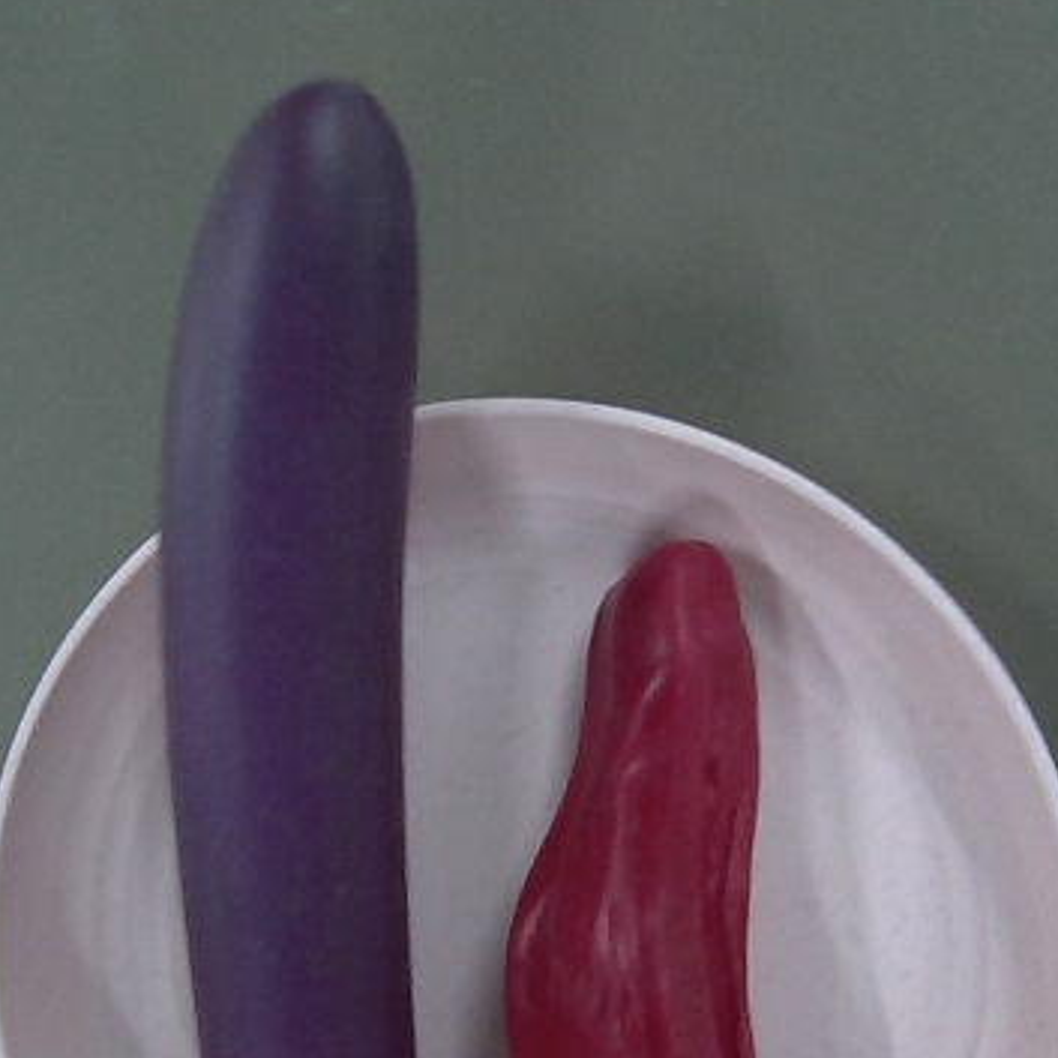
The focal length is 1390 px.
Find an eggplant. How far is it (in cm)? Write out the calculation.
Position in the image: (295, 358)
Opposite edges: (168, 753), (398, 750)
Size in pixels = √((398 - 168)² + (753 - 750)²) = 230 px
Actual size ≈ 3.7 cm
Depth = focal length · actual size / size in pixels = 1390 · 3.7 / 230 = 22.4 cm
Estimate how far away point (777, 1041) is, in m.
0.260
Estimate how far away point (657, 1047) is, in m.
0.227
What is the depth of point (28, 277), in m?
0.297
